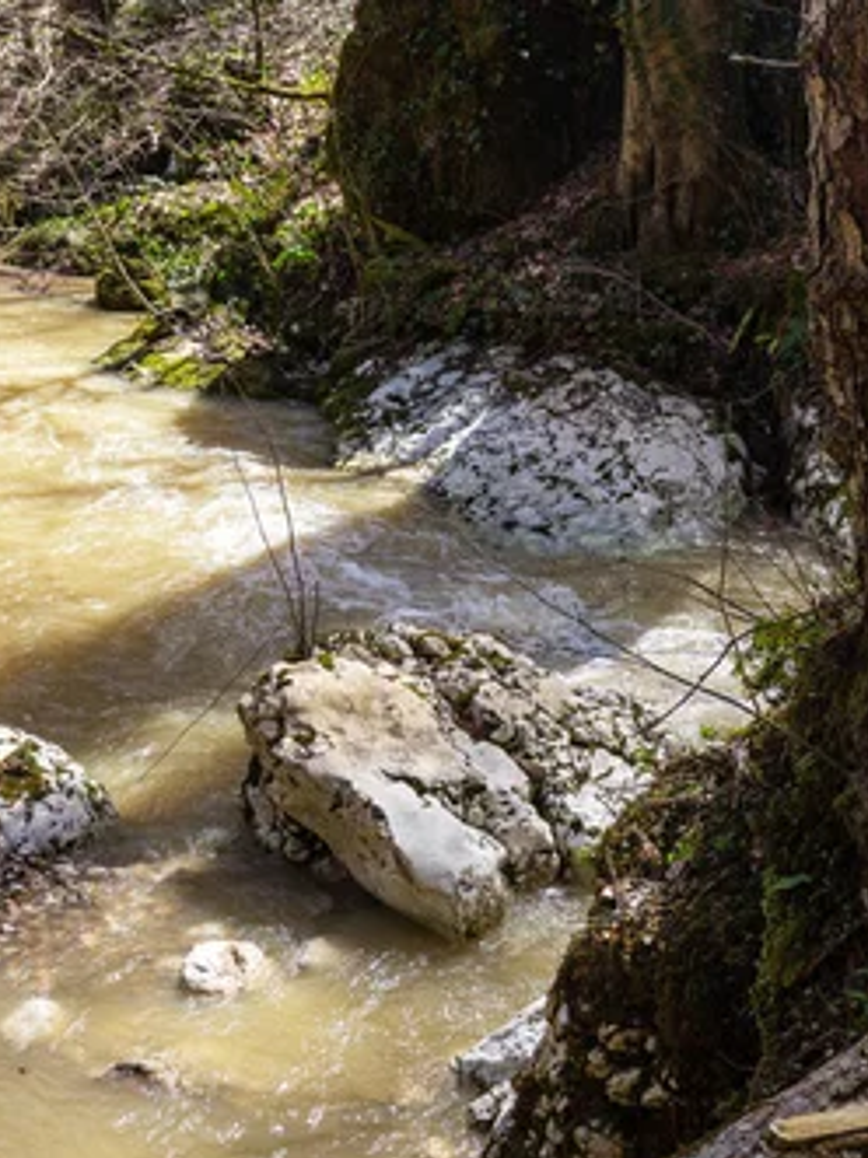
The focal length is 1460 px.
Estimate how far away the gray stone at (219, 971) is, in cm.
471.1
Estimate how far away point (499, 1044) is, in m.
4.22
